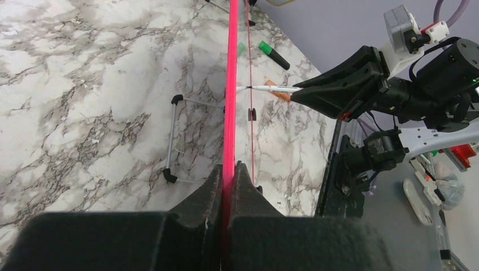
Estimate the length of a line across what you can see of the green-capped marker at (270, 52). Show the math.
Physical span ≈ 10.6 cm
Edge pixels: (259, 43), (289, 68)
Span in the image = √((289 - 259)² + (68 - 43)²) = 39 px
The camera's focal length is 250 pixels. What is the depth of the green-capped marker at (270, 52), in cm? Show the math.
Distance from the camera = focal length · physical span / span in the image = 250 · 10.6 / 39 = 67.9 cm
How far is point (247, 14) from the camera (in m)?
0.655
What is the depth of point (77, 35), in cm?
36.7
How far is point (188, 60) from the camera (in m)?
0.480
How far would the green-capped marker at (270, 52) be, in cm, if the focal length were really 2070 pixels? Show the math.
Distance from the camera = focal length · physical span / span in the image = 2070 · 10.6 / 39 = 562.6 cm
